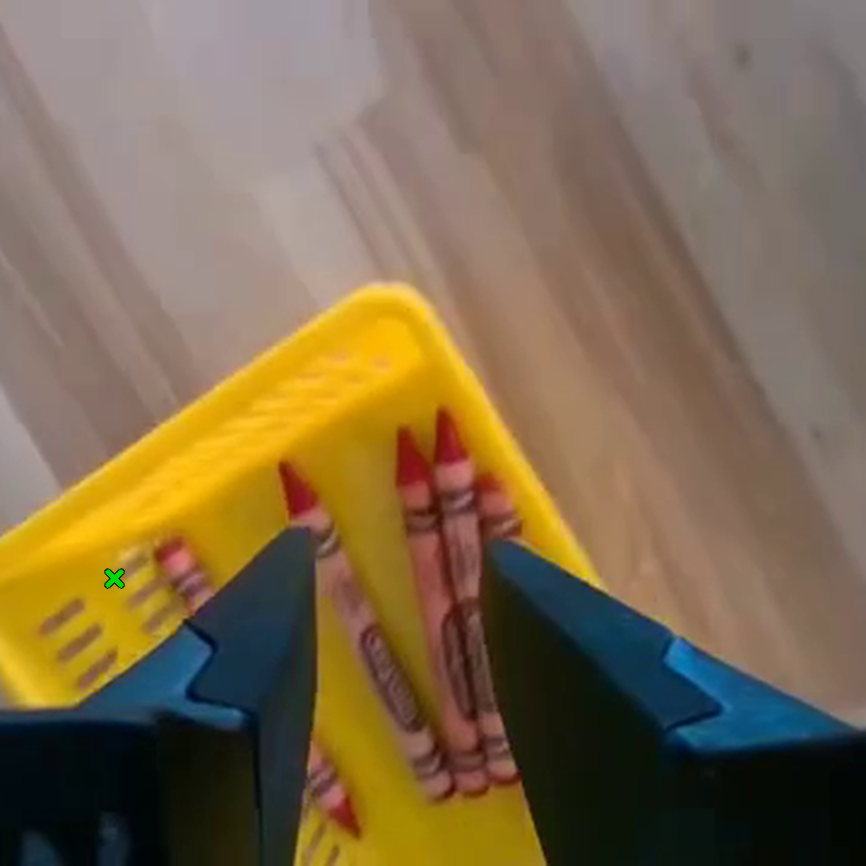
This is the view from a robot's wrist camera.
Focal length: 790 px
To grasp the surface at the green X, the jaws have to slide left.
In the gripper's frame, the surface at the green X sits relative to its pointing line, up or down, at 42 mm down.
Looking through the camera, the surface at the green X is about 187 mm away.
